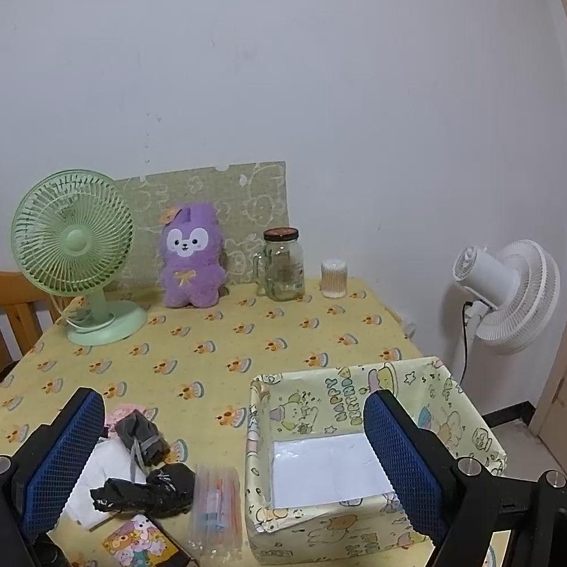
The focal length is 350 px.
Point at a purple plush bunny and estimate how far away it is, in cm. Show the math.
Position in the image: (193, 274)
Edges: (189, 204), (194, 306)
Size in the image = √((194 - 189)² + (306 - 204)²) = 102 px
True size ≈ 22.4 cm
Distance from the camera = focal length · true size / size in the image = 350 · 22.4 / 102 = 76.9 cm
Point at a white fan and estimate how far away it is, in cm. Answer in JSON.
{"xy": [513, 287], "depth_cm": 61.3}
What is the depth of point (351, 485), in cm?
28.9
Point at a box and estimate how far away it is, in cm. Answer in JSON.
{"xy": [303, 511], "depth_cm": 18.5}
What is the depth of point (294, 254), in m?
0.69
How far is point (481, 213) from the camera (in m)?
0.75
